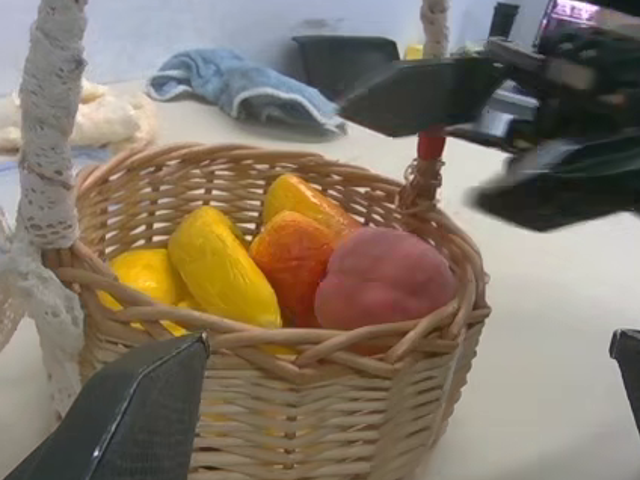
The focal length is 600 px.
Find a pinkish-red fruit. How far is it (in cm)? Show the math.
Position in the image: (387, 280)
Opposite edges: (319, 284), (449, 264)
Span in pixels = √((449 − 319)² + (284 − 264)²) = 132 px
Real span ≈ 6.0 cm
Depth = focal length × real span ÷ span in pixels = 600 × 6.0 ÷ 132 = 27.3 cm
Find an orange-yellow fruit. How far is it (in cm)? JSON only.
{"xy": [295, 258], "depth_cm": 29.5}
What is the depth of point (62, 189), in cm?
17.4
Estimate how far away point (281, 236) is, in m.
0.30
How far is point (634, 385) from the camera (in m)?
0.10
